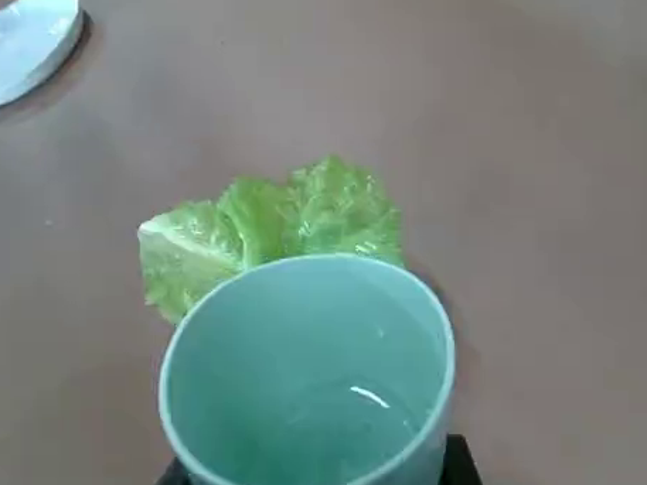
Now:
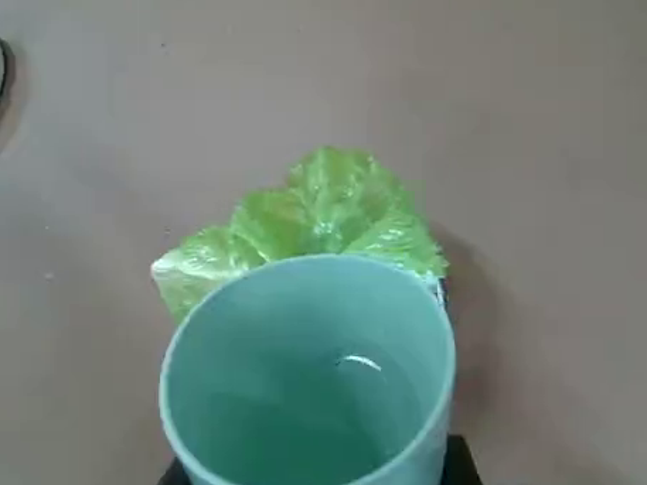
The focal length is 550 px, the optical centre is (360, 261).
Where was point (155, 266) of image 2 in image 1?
[142, 228]
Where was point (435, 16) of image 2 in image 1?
[472, 77]
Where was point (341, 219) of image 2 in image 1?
[326, 225]
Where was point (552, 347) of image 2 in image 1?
[496, 404]
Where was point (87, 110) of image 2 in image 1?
[138, 87]
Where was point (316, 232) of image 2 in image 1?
[299, 233]
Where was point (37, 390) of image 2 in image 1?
[1, 325]
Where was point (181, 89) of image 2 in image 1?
[227, 89]
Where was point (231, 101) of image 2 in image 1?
[267, 108]
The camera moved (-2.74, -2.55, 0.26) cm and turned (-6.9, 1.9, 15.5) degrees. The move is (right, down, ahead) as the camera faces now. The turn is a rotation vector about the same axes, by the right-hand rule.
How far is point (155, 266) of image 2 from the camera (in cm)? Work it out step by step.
Same point in image 1: (142, 228)
Lens distortion: small
Without the rotation = (142, 228) rotated by (6.9, -1.9, -15.5) degrees = (109, 224)
Shift in x = 109 − 155 = -46 px
Pixels from centre = 109 − 360 = -251 px
Depth = (focal length × move right − pixels from centre × move ahead) ÷ shift = (550 × (-2.74) − (-251) × 0.26) ÷ (-46) = (-1507 − (-65.26)) ÷ (-46) = -1441.74 ÷ (-46) = 31.3 cm
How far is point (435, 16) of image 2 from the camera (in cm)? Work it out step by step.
Same point in image 1: (472, 77)
Lens distortion: small
Without the rotation = (472, 77) rotated by (6.9, -1.9, -15.5) degrees = (394, -21)
Shift in x = 394 − 435 = -41 px
Pixels from centre = 394 − 360 = 34 px
Depth = (focal length × move right − pixels from centre × move ahead) ÷ shift = (550 × (-2.74) − 34 × 0.26) ÷ (-41) = (-1507 − 8.84) ÷ (-41) = -1515.84 ÷ (-41) = 37.0 cm
